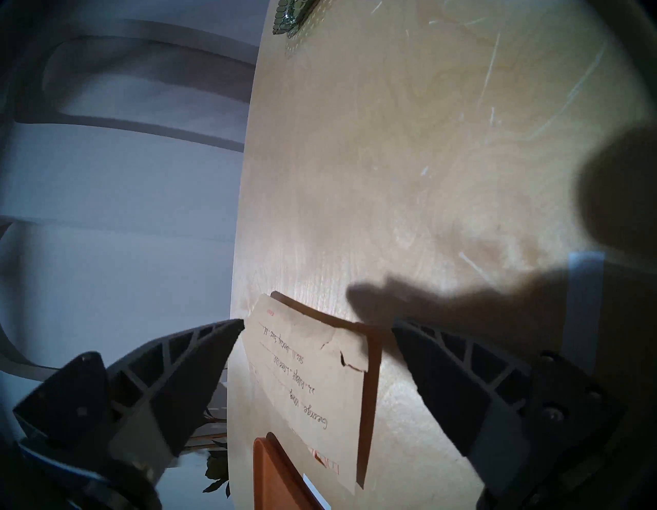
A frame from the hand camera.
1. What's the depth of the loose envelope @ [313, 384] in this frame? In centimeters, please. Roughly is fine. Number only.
15
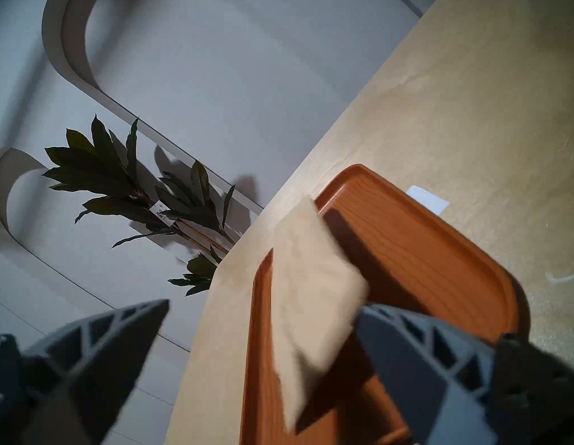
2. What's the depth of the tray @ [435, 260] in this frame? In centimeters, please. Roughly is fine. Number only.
14
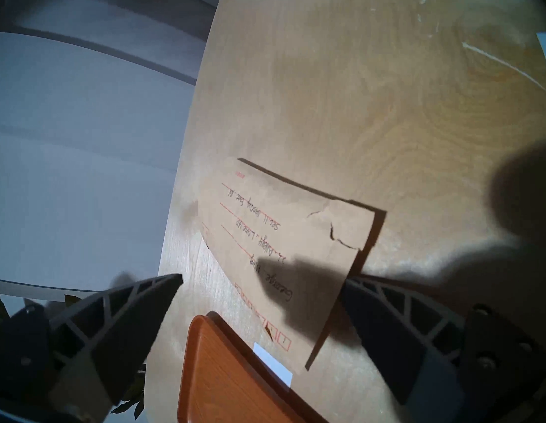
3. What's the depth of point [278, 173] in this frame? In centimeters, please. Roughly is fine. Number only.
19
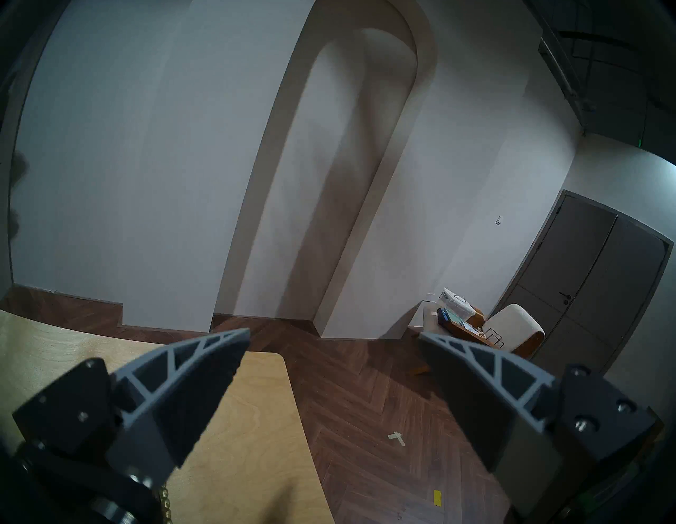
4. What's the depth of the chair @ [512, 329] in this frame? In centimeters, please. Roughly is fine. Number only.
173
